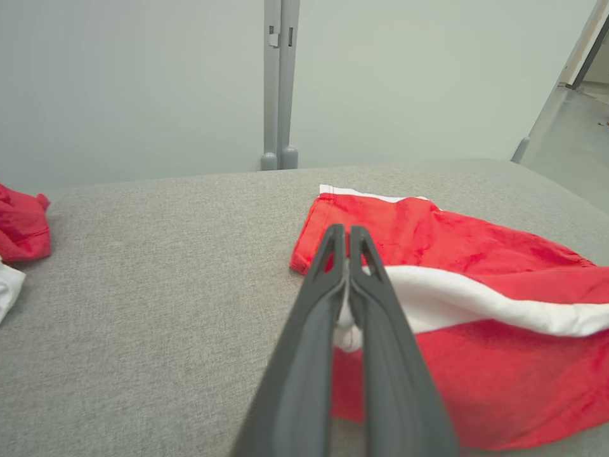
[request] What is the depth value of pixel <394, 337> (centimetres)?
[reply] 6.5 centimetres.
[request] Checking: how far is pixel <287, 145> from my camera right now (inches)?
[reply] 28.8 inches.
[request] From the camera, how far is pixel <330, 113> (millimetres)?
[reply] 719 millimetres.
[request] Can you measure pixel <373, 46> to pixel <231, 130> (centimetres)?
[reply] 36.1 centimetres.
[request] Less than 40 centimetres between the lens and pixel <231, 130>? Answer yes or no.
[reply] No.
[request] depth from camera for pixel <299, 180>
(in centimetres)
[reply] 40.6 centimetres.
